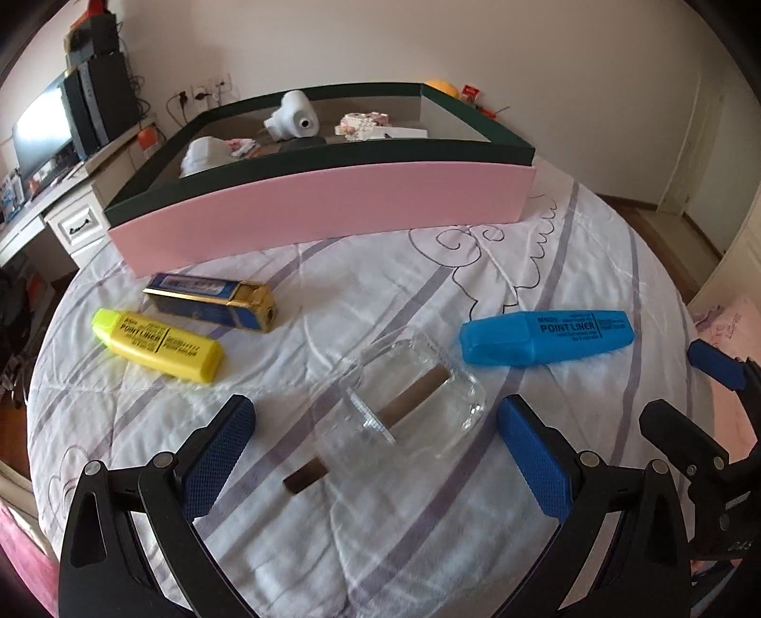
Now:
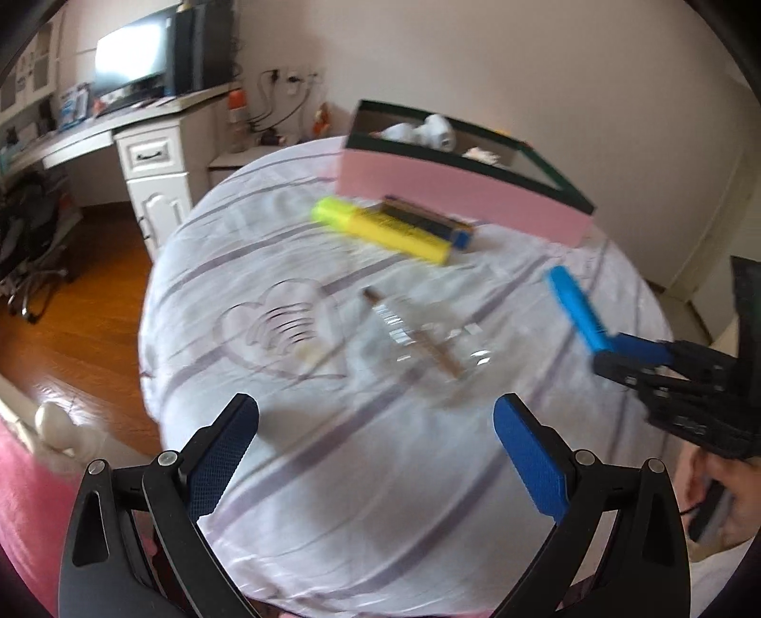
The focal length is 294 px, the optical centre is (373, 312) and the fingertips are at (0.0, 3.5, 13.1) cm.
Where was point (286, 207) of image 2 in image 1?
[83, 329]
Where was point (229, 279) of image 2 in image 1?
[46, 446]
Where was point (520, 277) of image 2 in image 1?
[361, 358]
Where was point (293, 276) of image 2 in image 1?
[73, 441]
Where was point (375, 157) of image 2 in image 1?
[145, 222]
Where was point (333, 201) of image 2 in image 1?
[104, 312]
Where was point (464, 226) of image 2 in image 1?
[241, 294]
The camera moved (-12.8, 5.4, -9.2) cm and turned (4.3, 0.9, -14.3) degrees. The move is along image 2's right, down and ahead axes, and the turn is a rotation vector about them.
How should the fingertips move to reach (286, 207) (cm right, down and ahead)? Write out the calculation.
Same point in image 1: (83, 329)
Lens distortion: too large to triangulate
Depth by eye: about 21.4 cm
Right of the camera: about -6.9 cm
Down from the camera: about -8.4 cm
Offset = (right, down, depth) - fingertips = (-6.9, -8.4, 21.4) - (0.0, 3.5, 13.1) = (-6.9, -11.9, 8.3) cm
Between the fingers? no
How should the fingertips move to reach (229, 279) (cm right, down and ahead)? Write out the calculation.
Same point in image 1: (46, 446)
Lens distortion: too large to triangulate
Depth by eye: about 15.7 cm
Right of the camera: about -8.4 cm
Down from the camera: about -2.0 cm
Offset = (right, down, depth) - fingertips = (-8.4, -2.0, 15.7) - (0.0, 3.5, 13.1) = (-8.4, -5.5, 2.6) cm
Between the fingers? no
